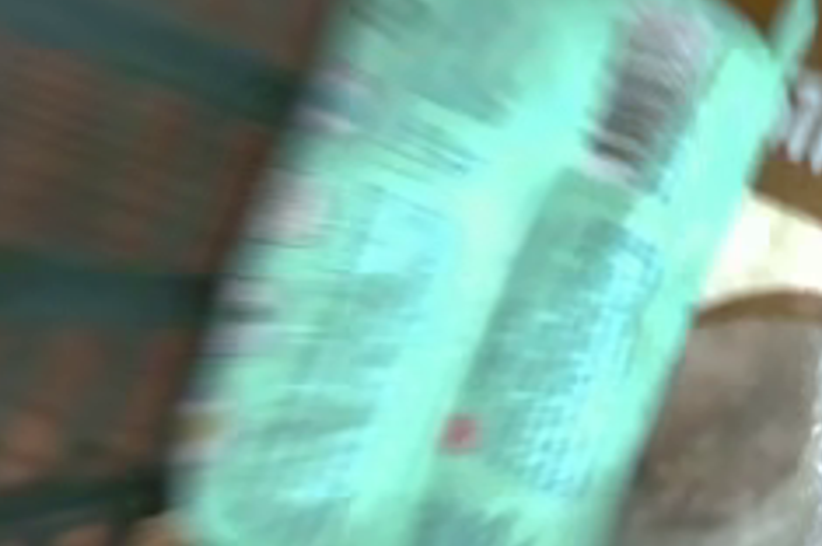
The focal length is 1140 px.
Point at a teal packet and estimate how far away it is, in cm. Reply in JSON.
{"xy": [508, 180], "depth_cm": 17.7}
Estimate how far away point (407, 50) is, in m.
0.187
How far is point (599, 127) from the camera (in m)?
0.173
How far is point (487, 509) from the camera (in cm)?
17.1
